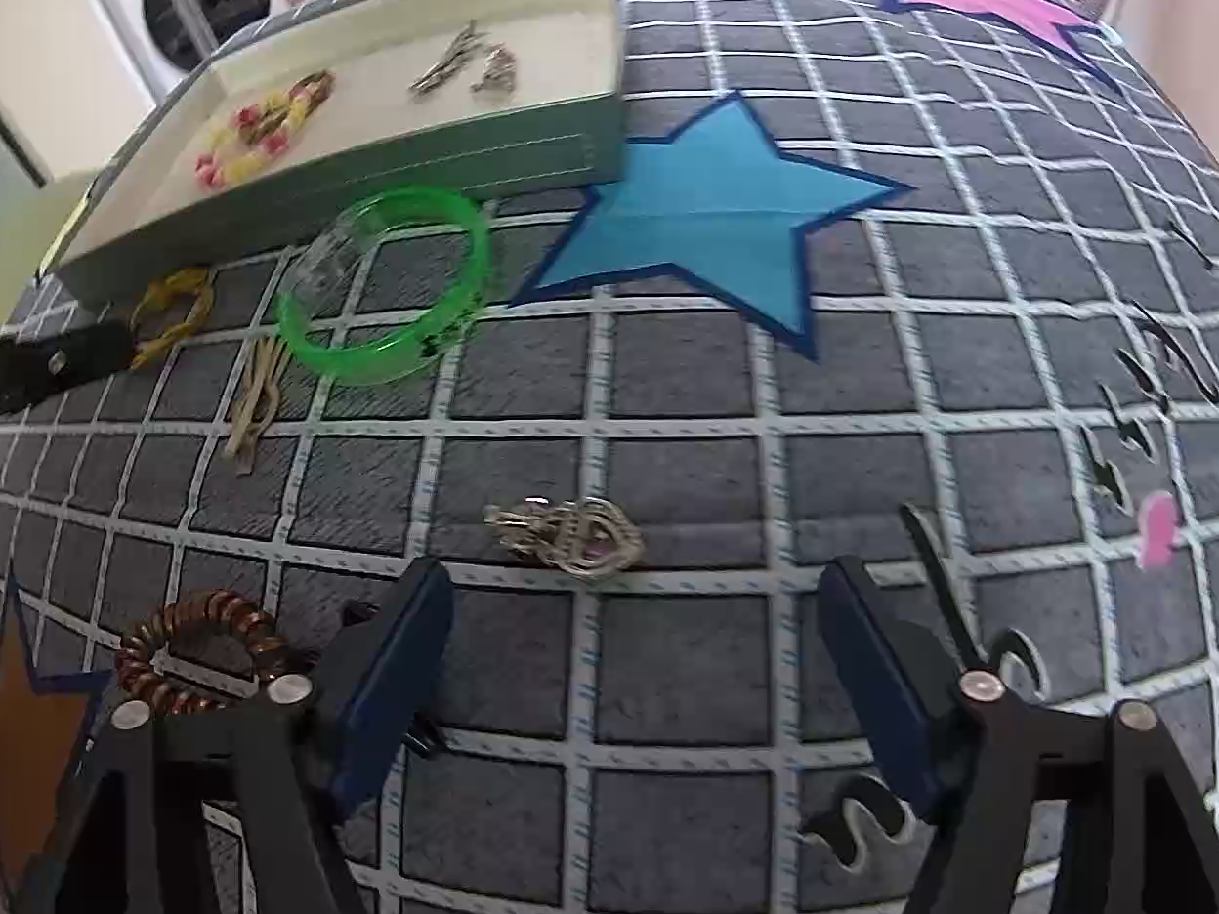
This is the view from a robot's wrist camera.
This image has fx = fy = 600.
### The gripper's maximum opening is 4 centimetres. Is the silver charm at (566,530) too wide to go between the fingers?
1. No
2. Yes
1

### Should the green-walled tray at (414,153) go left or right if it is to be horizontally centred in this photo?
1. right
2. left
1

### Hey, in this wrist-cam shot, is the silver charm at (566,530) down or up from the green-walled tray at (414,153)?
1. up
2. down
2

